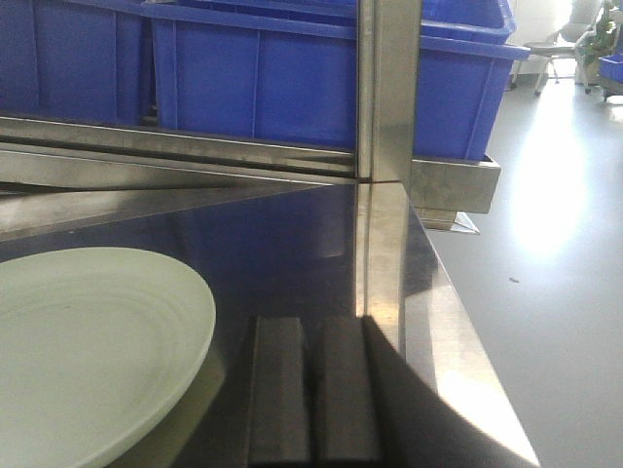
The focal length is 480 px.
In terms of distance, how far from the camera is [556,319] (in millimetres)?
1530

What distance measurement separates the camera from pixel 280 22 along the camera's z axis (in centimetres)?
59.0

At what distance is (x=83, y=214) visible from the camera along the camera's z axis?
20.75 inches

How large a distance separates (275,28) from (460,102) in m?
0.256

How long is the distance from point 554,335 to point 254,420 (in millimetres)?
1600

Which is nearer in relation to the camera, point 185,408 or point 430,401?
point 430,401

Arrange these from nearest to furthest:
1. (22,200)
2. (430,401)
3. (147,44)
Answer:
(430,401) < (22,200) < (147,44)

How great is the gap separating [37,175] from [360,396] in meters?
0.604

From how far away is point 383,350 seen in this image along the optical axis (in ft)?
0.319

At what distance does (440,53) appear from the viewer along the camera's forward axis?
61.0 centimetres

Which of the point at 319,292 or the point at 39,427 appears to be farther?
the point at 319,292

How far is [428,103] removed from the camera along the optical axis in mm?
638

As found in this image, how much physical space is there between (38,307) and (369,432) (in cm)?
34.4

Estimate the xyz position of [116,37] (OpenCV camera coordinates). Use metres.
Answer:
(-0.258, -0.244, 0.660)

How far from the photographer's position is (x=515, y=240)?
2.002 m

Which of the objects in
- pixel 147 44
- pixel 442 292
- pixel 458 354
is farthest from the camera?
pixel 147 44

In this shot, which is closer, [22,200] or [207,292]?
[207,292]

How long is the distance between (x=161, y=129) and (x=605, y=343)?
1409 mm

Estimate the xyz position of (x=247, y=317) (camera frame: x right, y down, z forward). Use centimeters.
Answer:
(-4.3, 7.2, 35.0)

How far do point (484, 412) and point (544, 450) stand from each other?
1.032 metres

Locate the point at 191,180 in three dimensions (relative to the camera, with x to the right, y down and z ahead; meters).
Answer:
(-0.146, -0.047, 0.606)

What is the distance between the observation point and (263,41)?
2.001 ft

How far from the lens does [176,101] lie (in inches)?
25.24
